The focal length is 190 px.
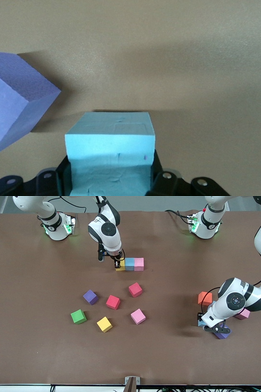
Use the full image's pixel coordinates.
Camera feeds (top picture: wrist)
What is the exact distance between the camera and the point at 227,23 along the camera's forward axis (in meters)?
0.174

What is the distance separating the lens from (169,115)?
0.190m

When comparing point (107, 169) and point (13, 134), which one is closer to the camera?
point (107, 169)

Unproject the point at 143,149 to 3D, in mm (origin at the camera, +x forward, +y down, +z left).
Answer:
(127, 35, -8)

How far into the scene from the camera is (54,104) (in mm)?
193

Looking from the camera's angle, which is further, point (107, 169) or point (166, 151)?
point (166, 151)

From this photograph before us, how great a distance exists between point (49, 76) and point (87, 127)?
0.085 metres

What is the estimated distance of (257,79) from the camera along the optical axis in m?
0.182

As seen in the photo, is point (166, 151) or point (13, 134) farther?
point (166, 151)

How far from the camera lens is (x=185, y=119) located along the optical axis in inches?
7.51

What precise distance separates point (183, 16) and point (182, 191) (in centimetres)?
14.7

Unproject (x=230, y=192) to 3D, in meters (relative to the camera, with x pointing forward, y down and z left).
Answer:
(0.203, 0.101, -0.106)

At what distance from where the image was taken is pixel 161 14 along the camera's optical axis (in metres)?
0.174

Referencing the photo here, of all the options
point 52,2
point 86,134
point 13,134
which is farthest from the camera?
point 52,2

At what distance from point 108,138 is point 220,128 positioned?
124mm

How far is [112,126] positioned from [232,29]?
142 millimetres

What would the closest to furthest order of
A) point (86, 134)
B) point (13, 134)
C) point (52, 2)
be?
point (86, 134), point (13, 134), point (52, 2)

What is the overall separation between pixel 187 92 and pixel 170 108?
23 millimetres

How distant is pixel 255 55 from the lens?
17.8 cm

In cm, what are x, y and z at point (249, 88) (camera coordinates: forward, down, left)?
(18.4, -0.9, -11.5)

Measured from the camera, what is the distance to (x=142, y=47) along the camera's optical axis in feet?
0.591

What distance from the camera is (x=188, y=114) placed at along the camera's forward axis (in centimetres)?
19.0
